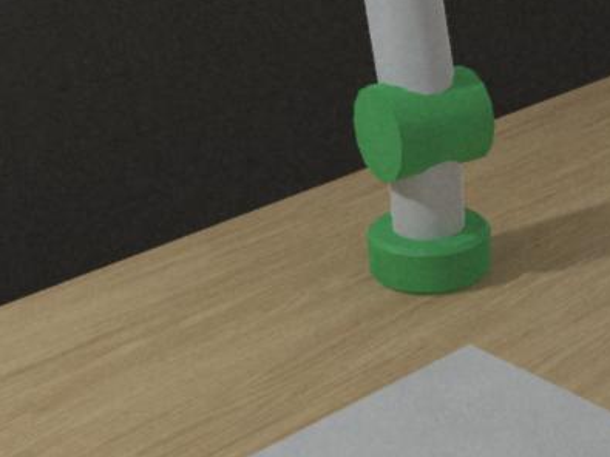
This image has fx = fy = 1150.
Distance between point (450, 104) and point (470, 201) please
Report lengths in inches. Round it. Say it as you would aloud. Eight inches
Camera-to-point (326, 48) range in inches? Round it. Say it as you would aloud. Forty-five inches
Which is further off, point (471, 213) or point (456, 53)? Point (456, 53)
Is distance camera to point (470, 201) smaller than 20 inches? (yes/no) No
the depth at point (450, 104) in inches? Round it. Say it as you would aloud. Thirty inches
Work out how far point (433, 93) is from point (456, 53). Report lengths in inches. Round it. Say it as you would aloud. Twenty-one inches
Give me the range from the camera to point (264, 261). Report lengths in inches. Round it. Say it as you would aloud. Thirty-four inches
What's the depth of point (433, 93) in this frame in inches? Round it. Say it as you would aloud. Thirty inches
